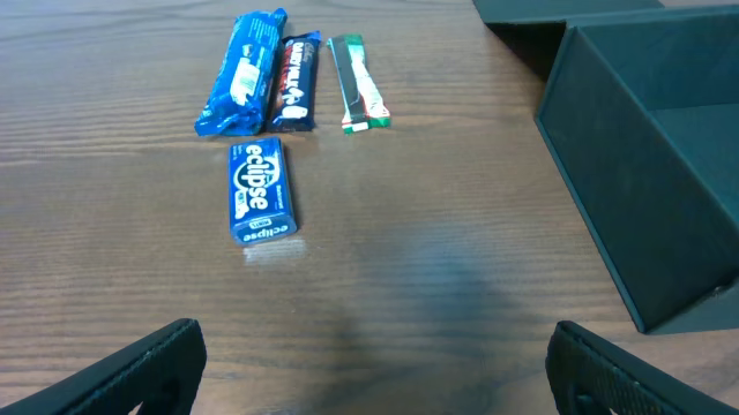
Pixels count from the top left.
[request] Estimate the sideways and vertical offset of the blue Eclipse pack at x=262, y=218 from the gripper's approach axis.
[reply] 68 millimetres left, 36 millimetres down.
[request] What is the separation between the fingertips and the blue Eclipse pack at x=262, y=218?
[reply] 157 millimetres.
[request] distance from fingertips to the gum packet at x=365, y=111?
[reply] 238 millimetres.
